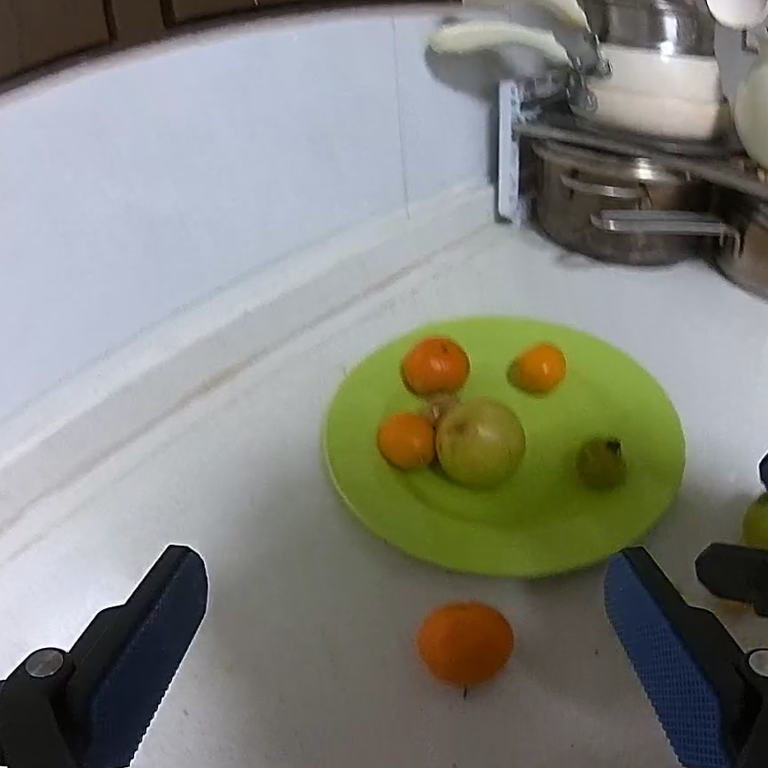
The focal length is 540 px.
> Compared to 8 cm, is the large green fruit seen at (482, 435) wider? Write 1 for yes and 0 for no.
0
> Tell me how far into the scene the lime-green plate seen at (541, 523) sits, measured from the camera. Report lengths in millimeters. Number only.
280
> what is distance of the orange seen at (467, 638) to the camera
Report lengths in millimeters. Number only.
207
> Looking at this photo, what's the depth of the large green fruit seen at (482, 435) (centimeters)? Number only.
28.1
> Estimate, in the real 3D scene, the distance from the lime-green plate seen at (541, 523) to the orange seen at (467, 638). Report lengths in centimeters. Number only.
9.3
